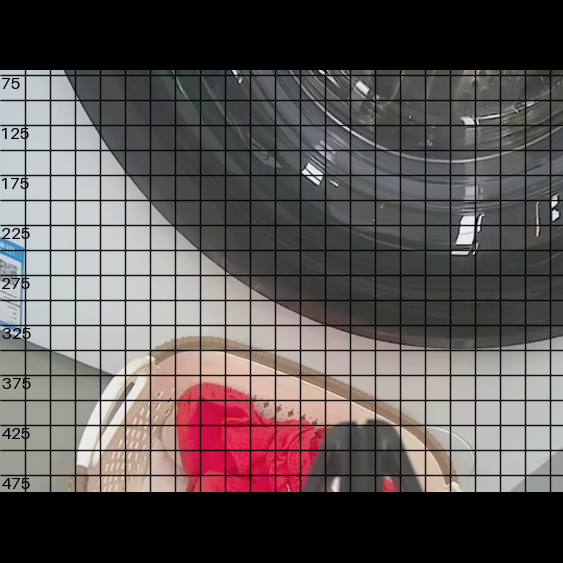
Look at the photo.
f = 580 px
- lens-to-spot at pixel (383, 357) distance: 516 millimetres
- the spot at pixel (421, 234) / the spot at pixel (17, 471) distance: 414 millimetres
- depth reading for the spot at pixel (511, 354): 481 millimetres
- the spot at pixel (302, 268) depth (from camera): 439 millimetres
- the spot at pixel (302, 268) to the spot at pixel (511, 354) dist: 202 millimetres
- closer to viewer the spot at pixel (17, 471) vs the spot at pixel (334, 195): the spot at pixel (334, 195)
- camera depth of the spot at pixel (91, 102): 420 millimetres
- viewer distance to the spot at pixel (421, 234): 426 millimetres
